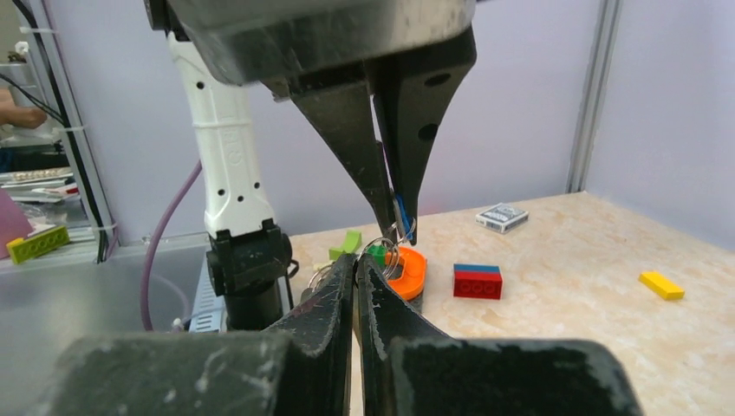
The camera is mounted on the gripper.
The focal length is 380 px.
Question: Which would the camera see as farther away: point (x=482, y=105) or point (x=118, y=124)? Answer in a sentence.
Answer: Point (x=482, y=105) is deeper.

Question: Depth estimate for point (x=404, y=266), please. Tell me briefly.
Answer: Roughly 54.5cm from the viewpoint.

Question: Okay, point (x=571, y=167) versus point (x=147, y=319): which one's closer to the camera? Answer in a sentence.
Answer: Point (x=147, y=319) is closer.

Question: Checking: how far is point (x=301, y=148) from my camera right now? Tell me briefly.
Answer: Maybe 71.0cm.

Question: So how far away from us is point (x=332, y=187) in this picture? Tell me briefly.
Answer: Roughly 75.7cm.

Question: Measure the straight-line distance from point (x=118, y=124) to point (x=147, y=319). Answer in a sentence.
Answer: My estimate is 41.4cm.

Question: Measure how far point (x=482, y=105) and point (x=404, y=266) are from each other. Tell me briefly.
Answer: roughly 42.6cm

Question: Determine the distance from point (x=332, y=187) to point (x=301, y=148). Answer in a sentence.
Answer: I get 10.1cm.

